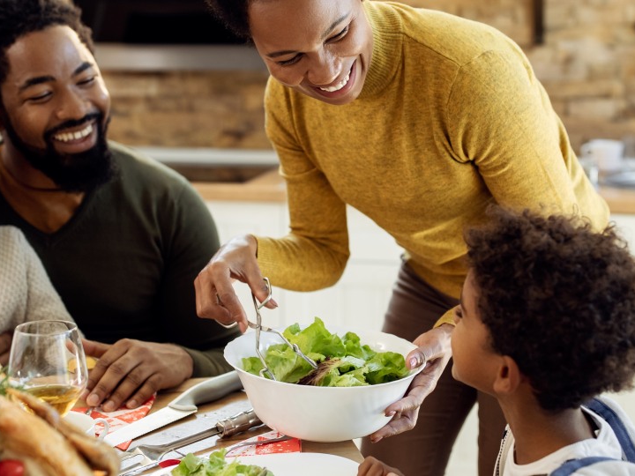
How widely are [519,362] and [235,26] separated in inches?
23.1

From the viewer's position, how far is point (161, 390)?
1446 millimetres

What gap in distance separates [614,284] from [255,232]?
183cm

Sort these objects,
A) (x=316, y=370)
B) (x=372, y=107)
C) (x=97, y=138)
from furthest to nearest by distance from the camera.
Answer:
(x=97, y=138)
(x=372, y=107)
(x=316, y=370)

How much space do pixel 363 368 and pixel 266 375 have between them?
0.12m

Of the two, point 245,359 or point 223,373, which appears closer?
point 245,359

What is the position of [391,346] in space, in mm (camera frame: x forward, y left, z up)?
(1357, -96, -142)

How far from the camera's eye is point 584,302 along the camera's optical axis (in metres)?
1.06

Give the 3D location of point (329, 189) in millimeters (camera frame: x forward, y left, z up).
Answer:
(1737, -20, 80)

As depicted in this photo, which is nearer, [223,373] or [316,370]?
[316,370]

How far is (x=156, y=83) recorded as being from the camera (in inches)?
135

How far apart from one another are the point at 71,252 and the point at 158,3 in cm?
151

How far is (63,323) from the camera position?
120 cm

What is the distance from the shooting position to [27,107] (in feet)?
5.75

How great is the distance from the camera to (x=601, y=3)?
3.13m

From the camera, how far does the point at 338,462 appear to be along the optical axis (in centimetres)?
114

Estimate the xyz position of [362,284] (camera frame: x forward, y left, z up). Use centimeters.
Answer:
(282, -12, -13)

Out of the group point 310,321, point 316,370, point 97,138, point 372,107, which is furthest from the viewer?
point 310,321

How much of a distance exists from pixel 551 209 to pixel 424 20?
0.32 m

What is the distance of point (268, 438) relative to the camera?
1242 mm

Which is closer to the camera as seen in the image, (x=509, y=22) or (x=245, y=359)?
(x=245, y=359)

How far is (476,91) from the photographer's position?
1.40 metres

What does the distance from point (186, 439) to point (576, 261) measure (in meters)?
0.49
